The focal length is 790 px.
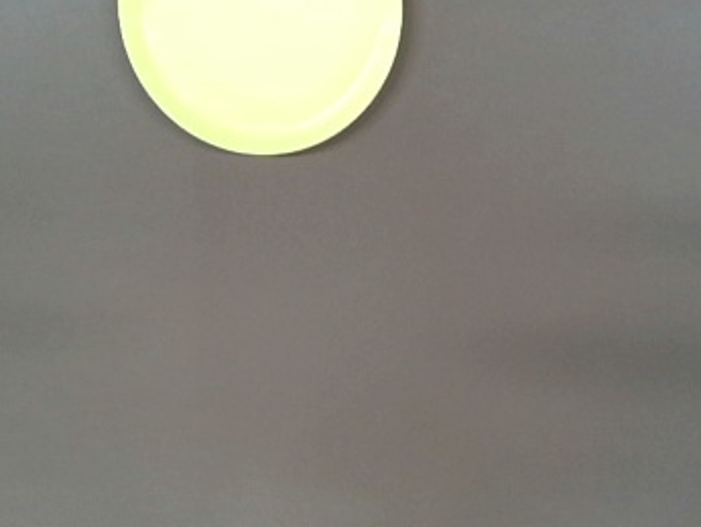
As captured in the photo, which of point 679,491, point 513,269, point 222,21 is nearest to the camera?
point 222,21

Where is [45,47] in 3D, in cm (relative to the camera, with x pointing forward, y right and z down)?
(54.1, -20.9, -14.8)

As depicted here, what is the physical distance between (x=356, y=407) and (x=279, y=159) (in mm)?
200

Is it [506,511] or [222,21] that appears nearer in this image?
[222,21]

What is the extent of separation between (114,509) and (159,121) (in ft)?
1.061

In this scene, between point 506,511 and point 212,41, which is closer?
point 212,41

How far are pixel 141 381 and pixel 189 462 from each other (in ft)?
0.259

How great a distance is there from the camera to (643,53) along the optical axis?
527mm

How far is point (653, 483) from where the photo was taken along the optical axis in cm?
61.8

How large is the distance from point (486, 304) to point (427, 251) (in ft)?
0.196

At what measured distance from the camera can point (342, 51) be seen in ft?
1.739

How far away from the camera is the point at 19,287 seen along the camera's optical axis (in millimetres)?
592

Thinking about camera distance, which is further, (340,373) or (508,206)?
(340,373)

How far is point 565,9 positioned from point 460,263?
0.610ft

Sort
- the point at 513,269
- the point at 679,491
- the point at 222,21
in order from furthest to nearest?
the point at 679,491
the point at 513,269
the point at 222,21

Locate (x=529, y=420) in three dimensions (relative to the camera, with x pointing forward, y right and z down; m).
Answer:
(0.607, 0.138, 0.121)

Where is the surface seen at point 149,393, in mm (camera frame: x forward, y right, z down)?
(613, -158, 102)

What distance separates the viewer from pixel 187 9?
1.723 ft

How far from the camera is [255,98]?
1.778 ft

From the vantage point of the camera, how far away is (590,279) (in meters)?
0.573

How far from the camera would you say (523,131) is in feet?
1.788

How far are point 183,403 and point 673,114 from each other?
417mm

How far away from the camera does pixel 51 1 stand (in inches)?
20.94
